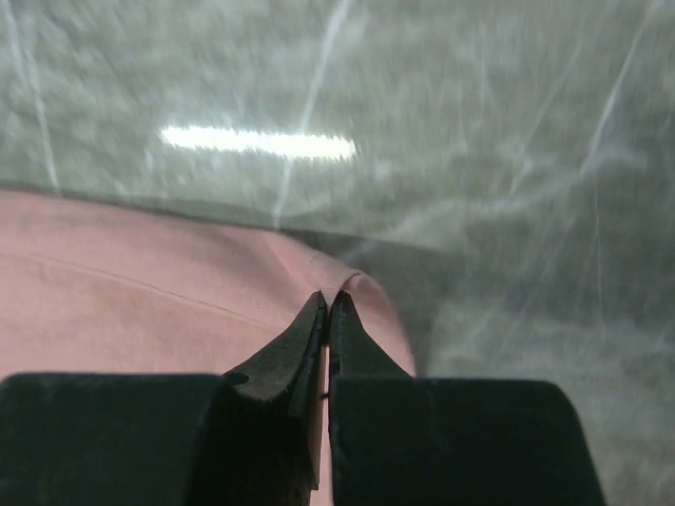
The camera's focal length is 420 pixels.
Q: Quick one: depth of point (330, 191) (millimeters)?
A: Point (330, 191) sits about 192 mm away.
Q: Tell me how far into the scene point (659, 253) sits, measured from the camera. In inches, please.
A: The camera is 6.5 in from point (659, 253).
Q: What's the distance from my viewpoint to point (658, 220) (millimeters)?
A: Around 163 mm.
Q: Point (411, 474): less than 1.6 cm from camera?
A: No
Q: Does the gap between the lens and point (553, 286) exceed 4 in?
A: Yes
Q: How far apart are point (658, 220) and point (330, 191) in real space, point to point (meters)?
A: roughly 0.136 m
